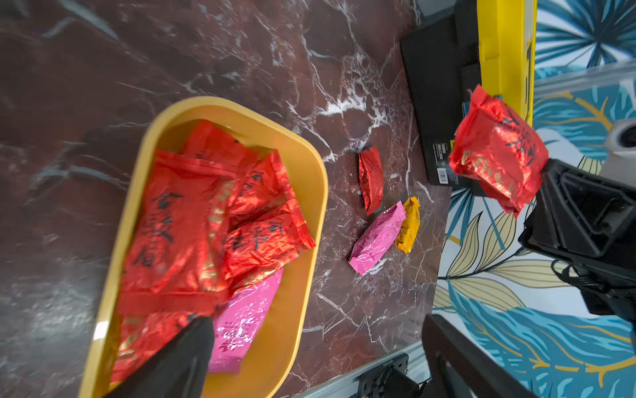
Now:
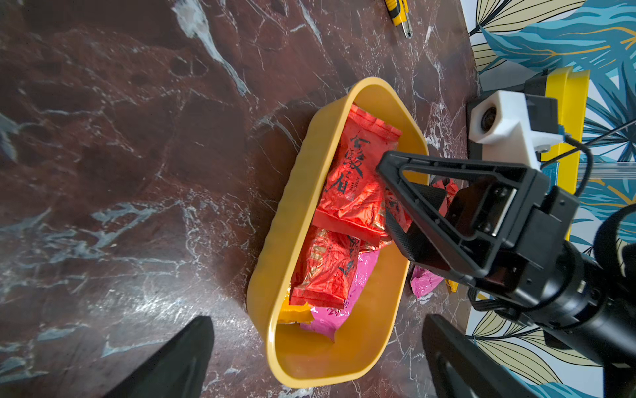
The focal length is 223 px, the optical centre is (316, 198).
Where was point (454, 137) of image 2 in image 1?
[387, 87]
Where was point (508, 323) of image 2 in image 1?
[478, 258]
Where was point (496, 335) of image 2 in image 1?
[467, 272]
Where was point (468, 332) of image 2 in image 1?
[441, 274]
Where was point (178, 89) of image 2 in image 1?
out of view
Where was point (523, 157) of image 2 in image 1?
moved
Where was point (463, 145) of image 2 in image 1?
[404, 92]
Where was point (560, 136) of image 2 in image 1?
moved
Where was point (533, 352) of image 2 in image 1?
[501, 283]
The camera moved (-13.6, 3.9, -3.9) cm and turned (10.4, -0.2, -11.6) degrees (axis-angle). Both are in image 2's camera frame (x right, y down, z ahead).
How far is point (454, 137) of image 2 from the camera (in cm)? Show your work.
In image 1: (387, 87)
Lens distortion: small, but non-square pixels can throw off triangulation
Estimated depth ≈ 48.6 cm
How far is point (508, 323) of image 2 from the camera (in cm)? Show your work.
In image 1: (478, 258)
Lens distortion: small, but non-square pixels can throw off triangulation
Estimated depth ≈ 66.0 cm
